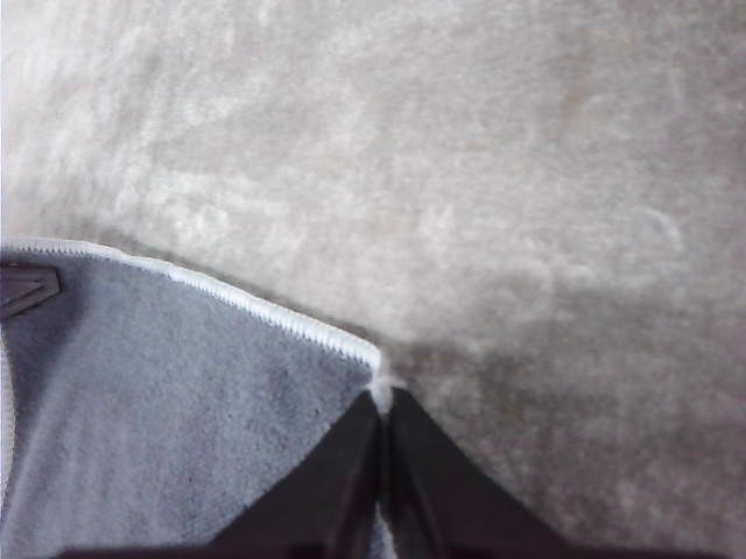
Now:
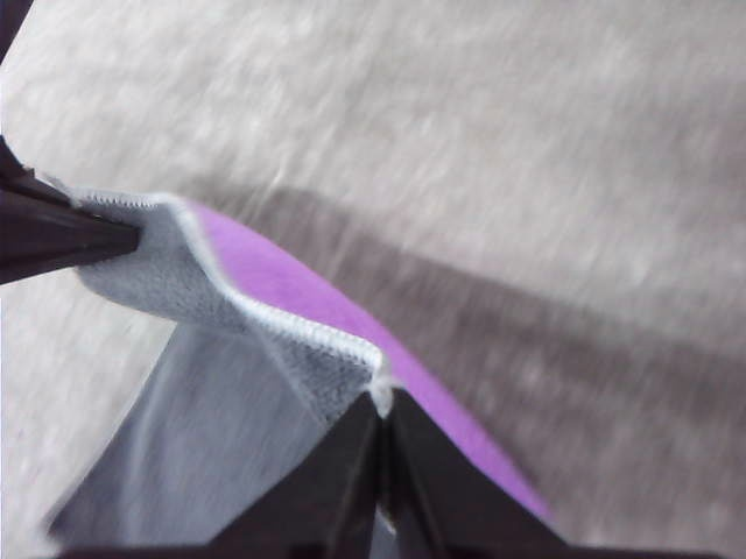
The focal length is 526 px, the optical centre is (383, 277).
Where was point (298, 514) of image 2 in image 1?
on the gripper
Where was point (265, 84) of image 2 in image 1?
[76, 183]
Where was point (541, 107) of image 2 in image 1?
[291, 194]
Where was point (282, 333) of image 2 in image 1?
moved
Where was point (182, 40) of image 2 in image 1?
[19, 138]
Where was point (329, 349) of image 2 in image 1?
moved
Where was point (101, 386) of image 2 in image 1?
out of view
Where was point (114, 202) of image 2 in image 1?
moved
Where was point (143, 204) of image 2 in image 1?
moved
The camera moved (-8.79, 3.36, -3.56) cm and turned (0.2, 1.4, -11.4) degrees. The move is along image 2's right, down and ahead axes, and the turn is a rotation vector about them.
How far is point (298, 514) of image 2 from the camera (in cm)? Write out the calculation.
In image 1: it moves with the camera, so can't triangulate
Depth by eye ≈ 7.3 cm
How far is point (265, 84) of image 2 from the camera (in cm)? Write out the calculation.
In image 1: (76, 183)
Lens distortion: small
With the camera's turn undone = (76, 183) rotated by (-0.2, -1.4, 11.4) degrees = (84, 123)
Parallax in x = 84 - 265 = -181 px
Pixels from centre = 84 - 383 = -299 px
Depth = (focal length · move right - pixels from centre · move ahead) / parallax = (526 · (-8.79) - (-299) · (-3.56)) / (-181) = (-4623.54 - 1064.44) / (-181) = -5687.98 / (-181) = 31.4 cm
